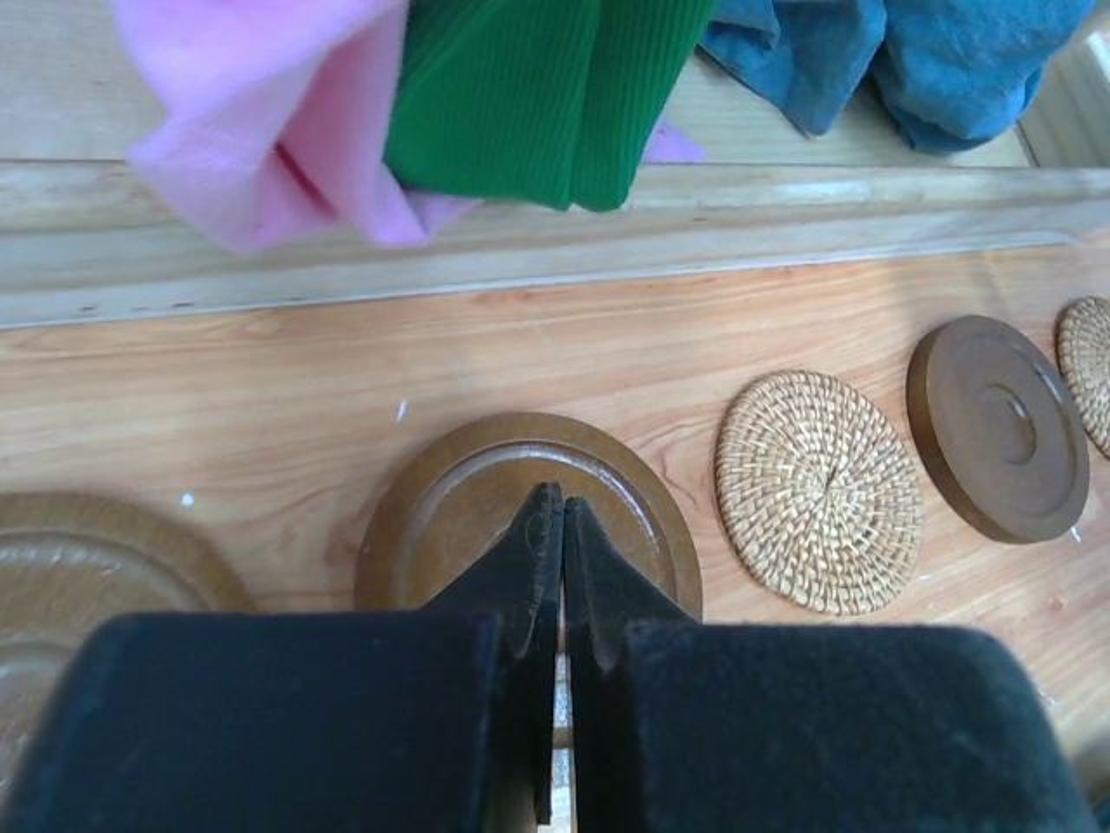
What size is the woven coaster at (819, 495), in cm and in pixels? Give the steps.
Actual size ≈ 9.4 cm
Edges: (819, 375), (819, 609)
Apparent size = 609 - 375 = 234 px
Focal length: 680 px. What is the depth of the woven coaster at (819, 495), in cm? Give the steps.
Depth = focal length × actual size / apparent size = 680 × 9.4 / 234 = 27.3 cm
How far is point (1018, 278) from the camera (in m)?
0.370
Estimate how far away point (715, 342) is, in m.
0.271
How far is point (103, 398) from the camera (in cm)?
18.0
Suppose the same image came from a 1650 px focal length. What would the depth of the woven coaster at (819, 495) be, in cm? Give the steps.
Depth = focal length × actual size / apparent size = 1650 × 9.4 / 234 = 66.3 cm
